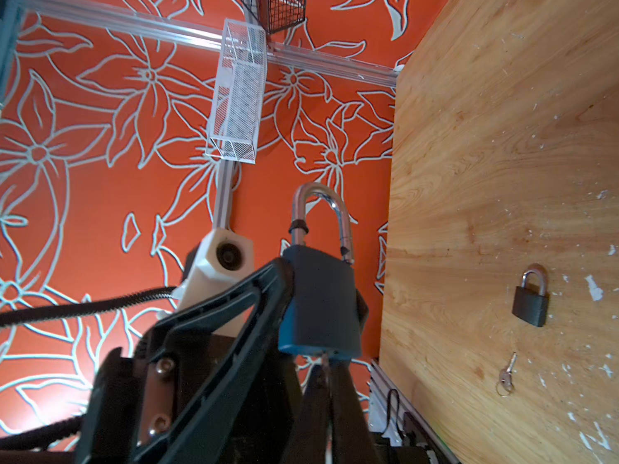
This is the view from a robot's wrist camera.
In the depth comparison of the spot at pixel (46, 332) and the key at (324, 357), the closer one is the key at (324, 357).
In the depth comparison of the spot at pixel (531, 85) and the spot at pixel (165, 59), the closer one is the spot at pixel (531, 85).
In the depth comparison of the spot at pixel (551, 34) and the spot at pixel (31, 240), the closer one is the spot at pixel (551, 34).
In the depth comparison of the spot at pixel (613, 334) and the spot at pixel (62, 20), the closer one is the spot at pixel (613, 334).
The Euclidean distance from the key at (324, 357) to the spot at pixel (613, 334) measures 26 centimetres.
